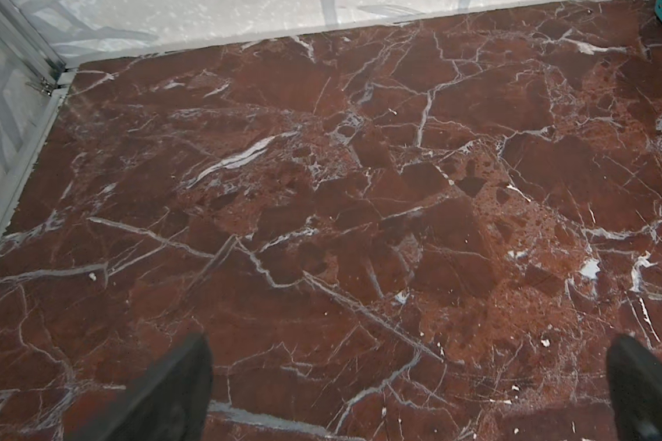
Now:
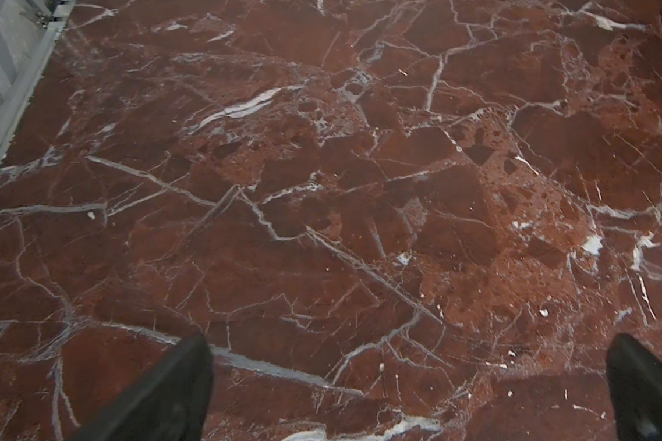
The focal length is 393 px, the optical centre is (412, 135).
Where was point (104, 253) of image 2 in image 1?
[105, 314]
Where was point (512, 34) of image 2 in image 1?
[497, 65]
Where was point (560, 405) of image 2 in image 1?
[569, 440]
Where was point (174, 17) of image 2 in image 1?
[172, 76]
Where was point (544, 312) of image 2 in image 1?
[546, 342]
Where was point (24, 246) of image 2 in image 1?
[26, 312]
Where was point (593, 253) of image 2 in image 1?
[591, 277]
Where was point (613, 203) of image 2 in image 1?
[608, 225]
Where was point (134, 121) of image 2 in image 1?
[134, 180]
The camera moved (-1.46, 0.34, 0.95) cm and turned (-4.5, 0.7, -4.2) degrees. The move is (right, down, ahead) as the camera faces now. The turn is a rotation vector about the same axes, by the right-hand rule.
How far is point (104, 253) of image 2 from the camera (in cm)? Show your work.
In image 1: (105, 314)
Lens distortion: small, but non-square pixels can throw off triangulation
Depth by eye ≈ 33.3 cm
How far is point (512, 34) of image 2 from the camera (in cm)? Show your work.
In image 1: (497, 65)
Lens distortion: small
Without the rotation = (497, 65) rotated by (4.5, -0.7, 4.2) degrees = (499, 39)
Parallax in x = 499 − 512 = -13 px
Pixels from centre = 499 − 412 = 87 px
Depth = (focal length × move right − pixels from centre × move ahead) ÷ parallax = (393 × (-1.46) − 87 × 0.95) ÷ (-13) = (-573.78 − 82.65) ÷ (-13) = -656.43 ÷ (-13) = 50.5 cm
